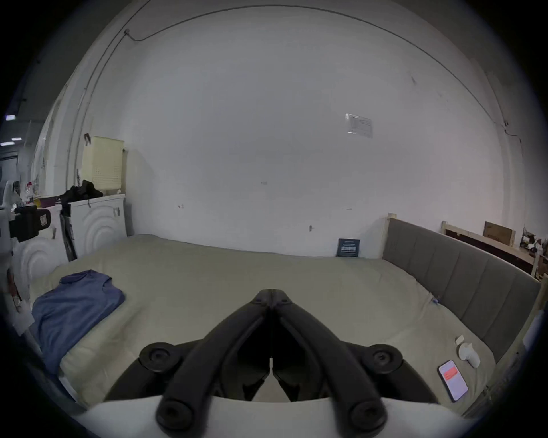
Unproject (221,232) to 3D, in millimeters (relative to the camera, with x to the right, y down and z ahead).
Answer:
(-384, 96, 1144)

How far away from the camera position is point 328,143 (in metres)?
1.01

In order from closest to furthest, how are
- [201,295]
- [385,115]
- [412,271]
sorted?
1. [201,295]
2. [412,271]
3. [385,115]

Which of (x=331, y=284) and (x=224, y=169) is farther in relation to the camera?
(x=224, y=169)

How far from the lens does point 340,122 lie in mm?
974

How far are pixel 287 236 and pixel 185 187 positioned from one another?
84.7cm

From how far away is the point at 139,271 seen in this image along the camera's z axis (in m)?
0.60

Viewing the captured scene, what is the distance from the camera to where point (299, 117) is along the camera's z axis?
3.219 feet

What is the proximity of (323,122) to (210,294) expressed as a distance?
1.22m

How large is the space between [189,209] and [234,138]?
621mm

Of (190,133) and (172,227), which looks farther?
(172,227)

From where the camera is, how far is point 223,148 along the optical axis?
1.04m

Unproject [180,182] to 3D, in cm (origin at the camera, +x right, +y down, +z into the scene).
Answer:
(-71.9, -28.2, 109.4)

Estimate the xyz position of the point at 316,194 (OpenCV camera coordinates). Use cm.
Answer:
(28.8, -16.9, 107.7)

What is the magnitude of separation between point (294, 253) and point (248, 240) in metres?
0.35

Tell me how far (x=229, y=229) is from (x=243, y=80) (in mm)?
1164

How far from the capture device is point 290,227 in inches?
44.08

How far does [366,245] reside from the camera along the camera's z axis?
1.12 m

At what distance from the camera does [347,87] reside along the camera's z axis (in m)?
0.91

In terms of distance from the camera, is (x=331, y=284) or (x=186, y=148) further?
(x=186, y=148)

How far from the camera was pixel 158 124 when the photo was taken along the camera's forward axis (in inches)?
39.50

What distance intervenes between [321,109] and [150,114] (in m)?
1.47

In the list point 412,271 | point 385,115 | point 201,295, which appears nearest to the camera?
point 201,295
